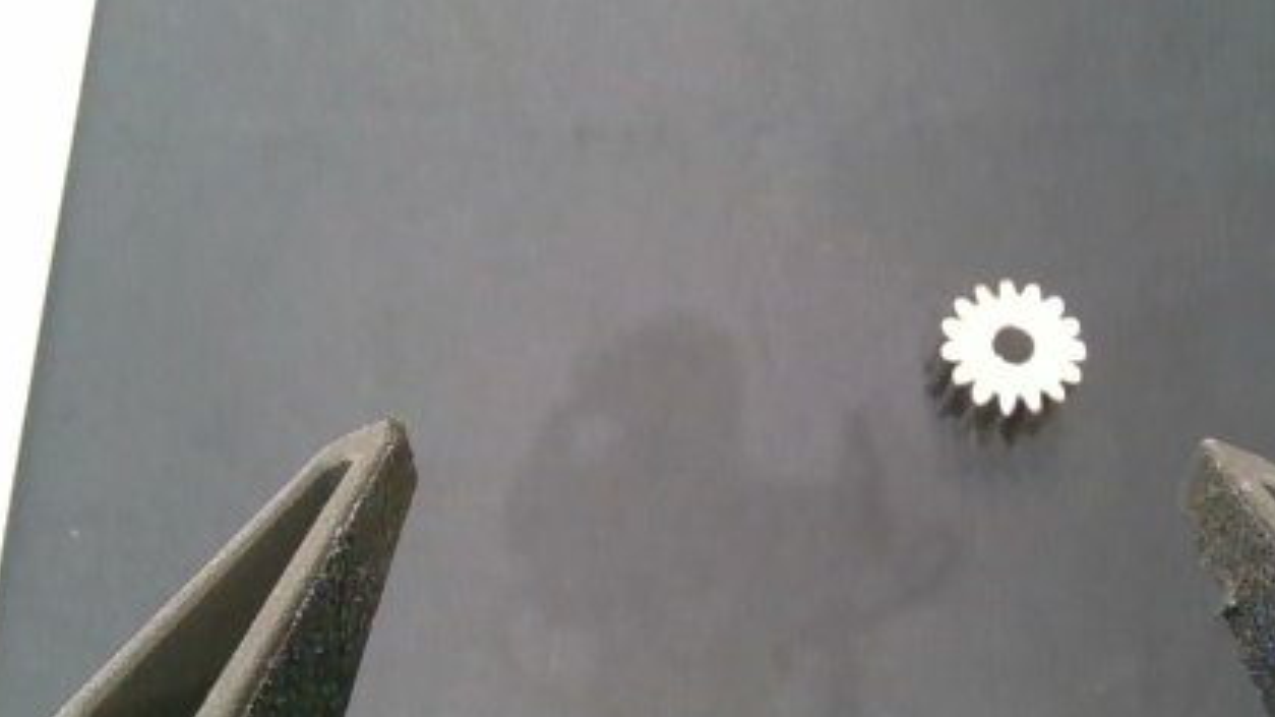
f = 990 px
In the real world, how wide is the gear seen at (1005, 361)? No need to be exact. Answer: 5 centimetres, roughly.
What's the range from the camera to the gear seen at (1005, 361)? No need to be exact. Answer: 36 centimetres.
